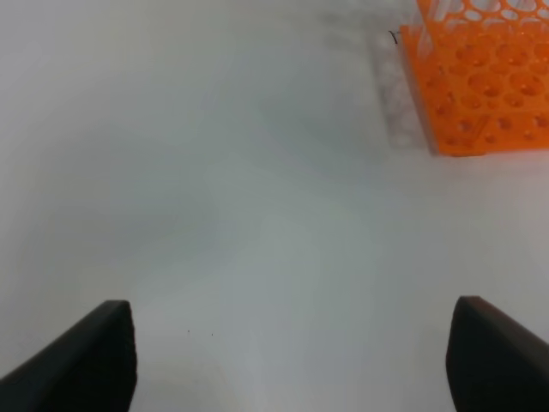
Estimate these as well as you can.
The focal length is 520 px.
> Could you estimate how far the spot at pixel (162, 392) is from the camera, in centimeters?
~33.4 cm
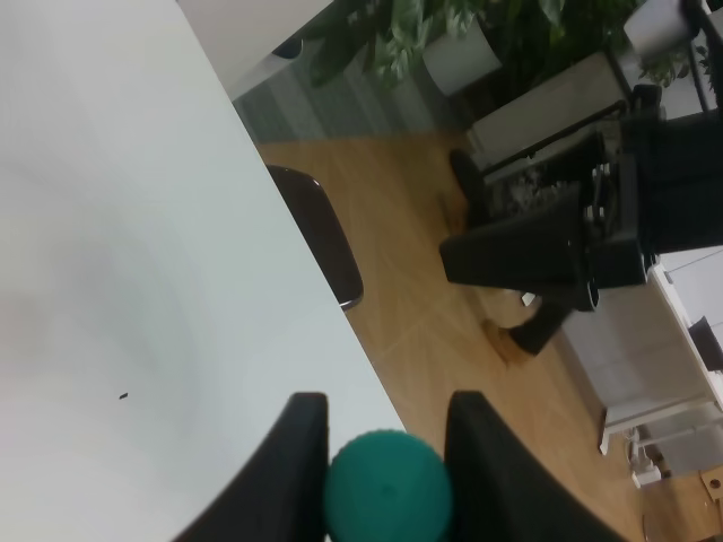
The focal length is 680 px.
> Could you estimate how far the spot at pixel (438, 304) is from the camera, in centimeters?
~278.0 cm
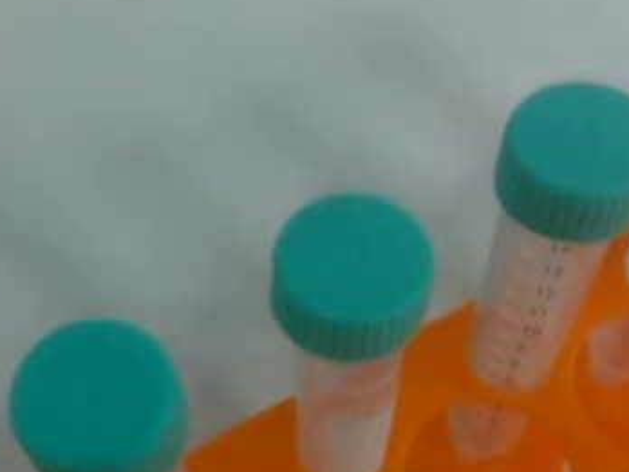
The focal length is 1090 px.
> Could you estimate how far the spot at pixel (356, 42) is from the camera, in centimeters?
~30.5 cm
